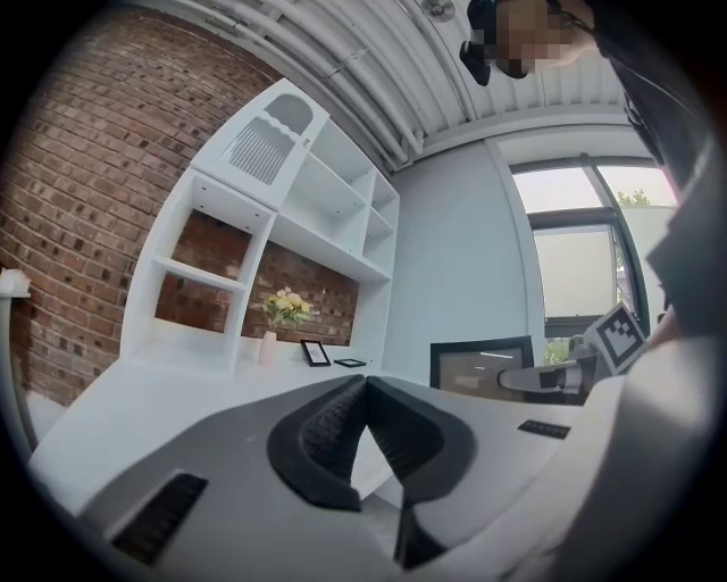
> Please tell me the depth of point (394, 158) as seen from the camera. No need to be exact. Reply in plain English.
Approximately 138 cm.
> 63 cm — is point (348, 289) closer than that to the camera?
nope
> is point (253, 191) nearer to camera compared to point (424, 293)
yep
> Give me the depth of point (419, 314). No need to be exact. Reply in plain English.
Roughly 111 cm.
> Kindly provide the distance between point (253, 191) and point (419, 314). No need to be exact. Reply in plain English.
109 cm or so.
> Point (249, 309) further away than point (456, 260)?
nope
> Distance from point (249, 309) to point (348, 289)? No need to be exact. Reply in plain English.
They're about 63 cm apart.
